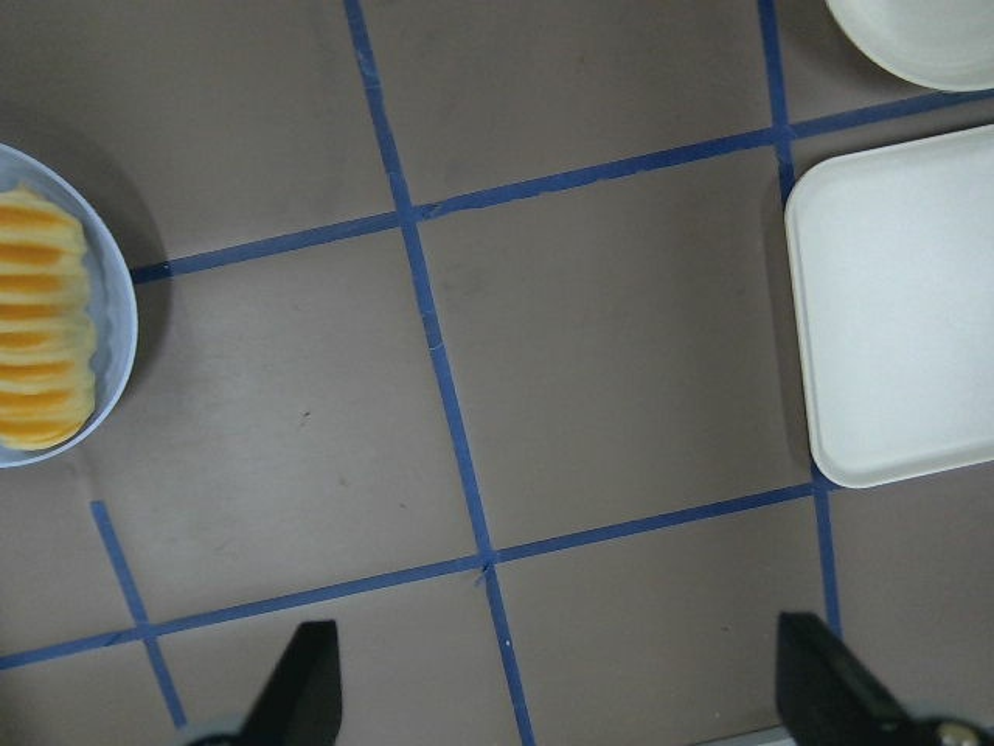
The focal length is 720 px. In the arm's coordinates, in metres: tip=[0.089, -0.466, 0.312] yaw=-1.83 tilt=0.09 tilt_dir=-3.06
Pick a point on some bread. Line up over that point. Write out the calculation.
Bread: at (39, 317)
Going straight down, the gripper lands at: (504, 373)
Offset right in the image ≈ -0.268 m
Offset up in the image ≈ 0.047 m
Image right, in the arm's axes = (cos(yaw), sin(yaw)) = (cos(-1.83), sin(-1.83)) = (-0.256, -0.967)
Image up, in the arm's axes = (-sin(yaw), cos(yaw)) = (0.967, -0.256)
Move = offset right * image right + offset up * image up = -0.268 * (-0.256, -0.967) + 0.047 * (0.967, -0.256) = (0.114, 0.247) m
New position = tip + move = (0.089, -0.466) + (0.114, 0.247) = (0.203, -0.219) m
Distance to move = sqrt(0.114^2 + 0.247^2) = 0.272 m
Lined up before the move (within 0.02 m)? 0.272 >= 0.02, so no
